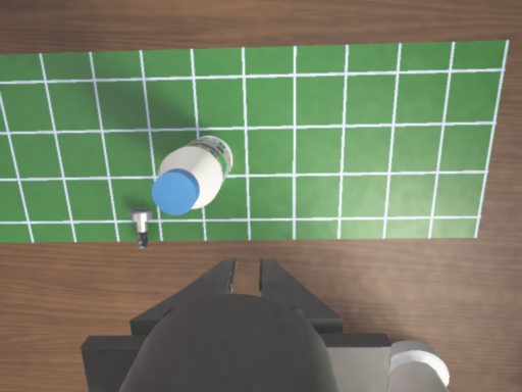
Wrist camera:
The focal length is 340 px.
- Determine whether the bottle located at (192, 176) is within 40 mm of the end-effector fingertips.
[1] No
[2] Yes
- [1] No
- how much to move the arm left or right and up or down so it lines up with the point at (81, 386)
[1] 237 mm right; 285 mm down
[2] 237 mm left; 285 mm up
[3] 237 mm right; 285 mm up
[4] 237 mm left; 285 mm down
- [4] 237 mm left; 285 mm down
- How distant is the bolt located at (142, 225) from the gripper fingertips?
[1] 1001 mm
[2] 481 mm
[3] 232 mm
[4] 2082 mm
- [3] 232 mm
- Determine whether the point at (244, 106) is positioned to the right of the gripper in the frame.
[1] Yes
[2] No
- [2] No
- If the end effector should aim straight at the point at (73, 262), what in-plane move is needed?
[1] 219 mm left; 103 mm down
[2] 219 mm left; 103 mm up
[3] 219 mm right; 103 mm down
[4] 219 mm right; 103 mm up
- [1] 219 mm left; 103 mm down
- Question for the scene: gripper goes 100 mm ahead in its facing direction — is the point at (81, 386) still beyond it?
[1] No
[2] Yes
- [2] Yes
